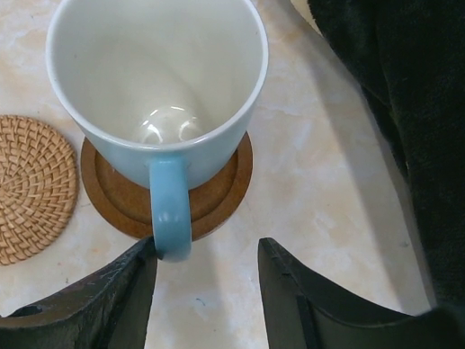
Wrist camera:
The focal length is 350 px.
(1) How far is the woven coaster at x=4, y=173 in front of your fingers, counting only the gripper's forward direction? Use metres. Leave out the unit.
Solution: 0.07
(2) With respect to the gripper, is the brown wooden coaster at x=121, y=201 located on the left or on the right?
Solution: left
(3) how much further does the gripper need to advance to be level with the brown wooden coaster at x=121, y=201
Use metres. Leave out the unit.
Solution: 0.06
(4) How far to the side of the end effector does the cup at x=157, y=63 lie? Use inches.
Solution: 1 to the left
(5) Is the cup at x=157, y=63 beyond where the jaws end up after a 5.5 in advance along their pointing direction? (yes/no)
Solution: No
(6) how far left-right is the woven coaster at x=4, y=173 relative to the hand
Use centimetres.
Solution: 13 to the left
